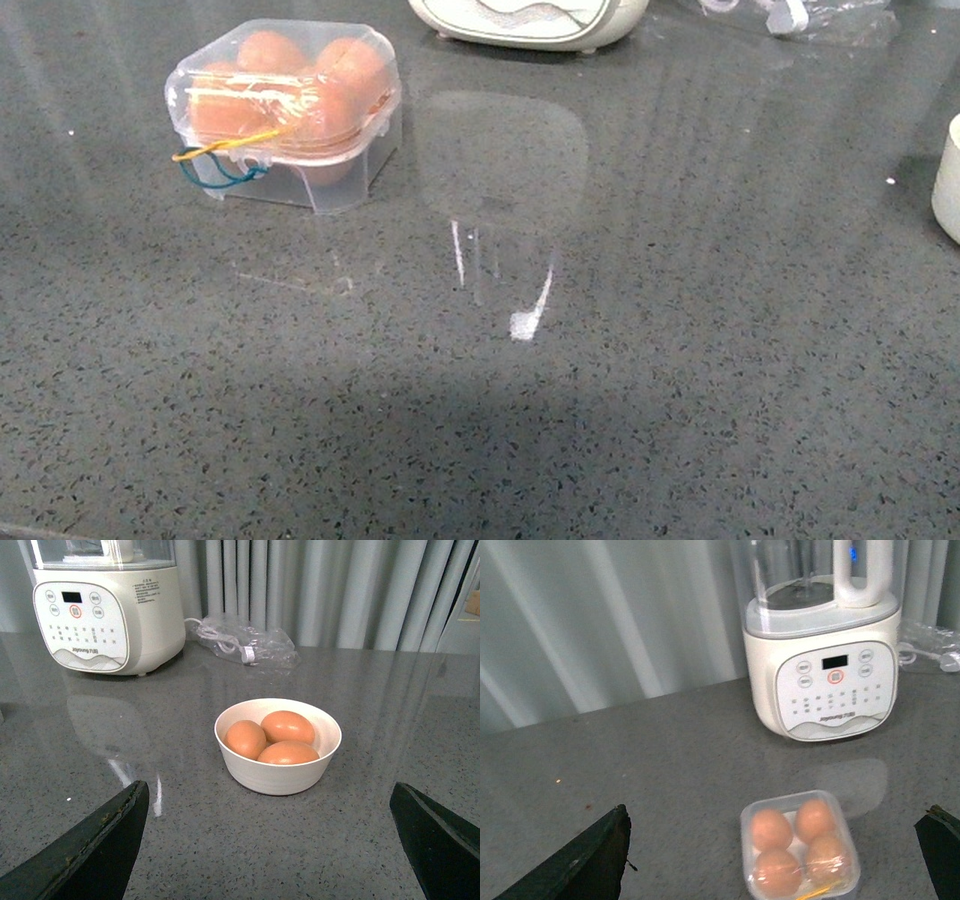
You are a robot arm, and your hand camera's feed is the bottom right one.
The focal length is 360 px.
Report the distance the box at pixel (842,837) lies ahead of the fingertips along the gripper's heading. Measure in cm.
15.0 centimeters.
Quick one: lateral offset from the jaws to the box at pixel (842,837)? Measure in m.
Right: 0.079 meters.
